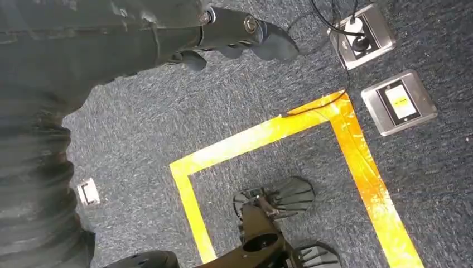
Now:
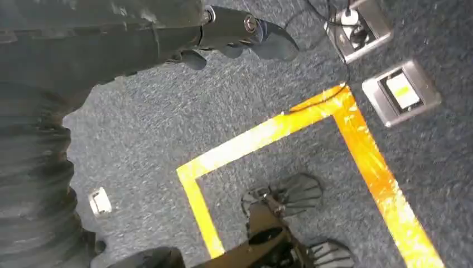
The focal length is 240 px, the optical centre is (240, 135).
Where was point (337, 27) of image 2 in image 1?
[341, 33]
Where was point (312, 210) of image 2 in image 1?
[303, 213]
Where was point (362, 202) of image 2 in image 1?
[353, 209]
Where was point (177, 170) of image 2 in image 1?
[170, 165]
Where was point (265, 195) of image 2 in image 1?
[257, 196]
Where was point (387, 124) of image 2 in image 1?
[383, 133]
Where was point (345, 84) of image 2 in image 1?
[345, 90]
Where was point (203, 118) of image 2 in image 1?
[200, 115]
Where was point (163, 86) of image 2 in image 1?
[160, 80]
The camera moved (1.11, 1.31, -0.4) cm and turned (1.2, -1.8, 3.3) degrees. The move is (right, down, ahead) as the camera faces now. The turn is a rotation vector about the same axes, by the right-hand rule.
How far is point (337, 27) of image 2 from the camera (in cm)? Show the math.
In image 1: (341, 33)
Lens distortion: small
Without the rotation = (341, 33) rotated by (-1.2, 1.8, -3.3) degrees = (343, 32)
Disparity in x = 343 - 337 = 6 px, too small to triangulate
Estimated depth: about 58.4 cm
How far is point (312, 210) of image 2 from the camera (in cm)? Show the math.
In image 1: (303, 213)
Lens distortion: small
Without the rotation = (303, 213) rotated by (-1.2, 1.8, -3.3) degrees = (316, 215)
Disparity in y = 215 - 210 = 5 px, too small to triangulate
Estimated depth: about 62.8 cm
